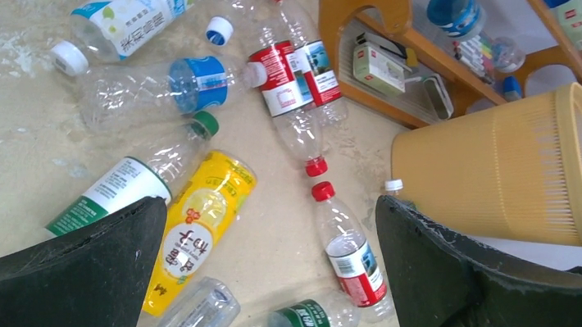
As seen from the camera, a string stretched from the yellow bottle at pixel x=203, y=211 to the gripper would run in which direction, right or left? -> right
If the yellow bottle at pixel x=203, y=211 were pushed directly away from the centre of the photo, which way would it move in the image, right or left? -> left
